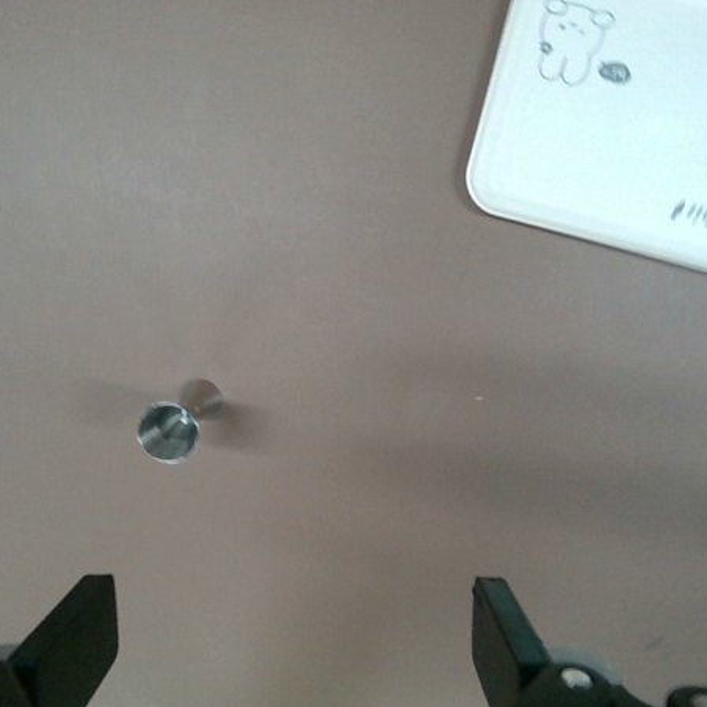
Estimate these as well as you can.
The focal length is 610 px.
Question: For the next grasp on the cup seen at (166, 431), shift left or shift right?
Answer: left

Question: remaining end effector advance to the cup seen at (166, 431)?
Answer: 31cm

